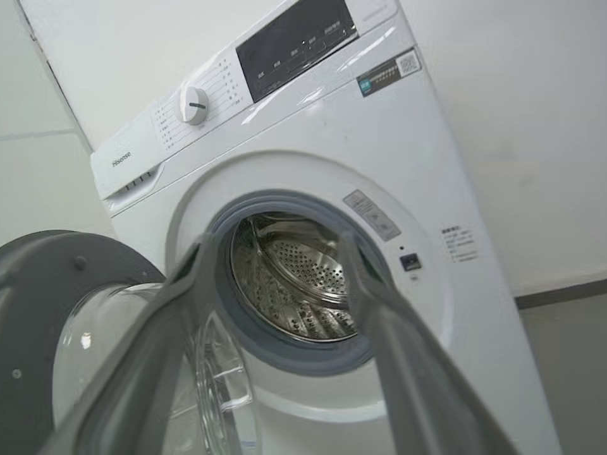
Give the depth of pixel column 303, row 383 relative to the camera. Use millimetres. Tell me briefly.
Seen from the camera, pixel column 303, row 383 lies at a depth of 573 mm.
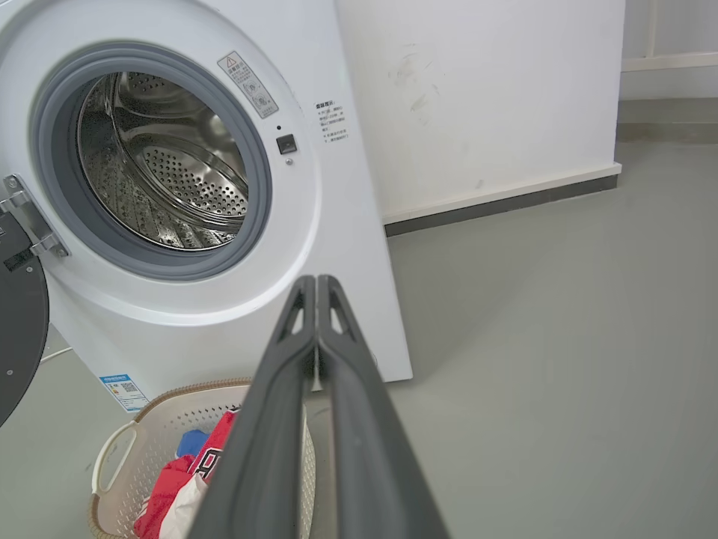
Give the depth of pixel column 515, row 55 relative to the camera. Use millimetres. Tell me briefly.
Seen from the camera, pixel column 515, row 55 lies at a depth of 930 mm.
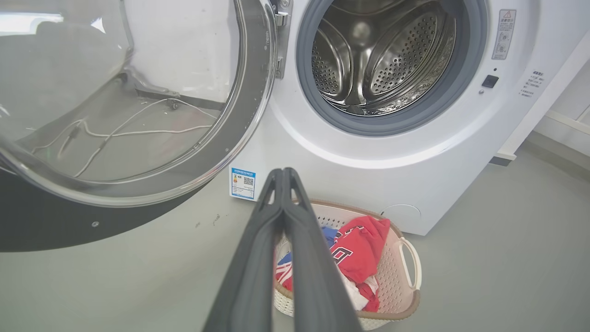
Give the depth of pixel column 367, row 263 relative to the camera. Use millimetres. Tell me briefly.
Seen from the camera, pixel column 367, row 263 lies at a depth of 463 mm.
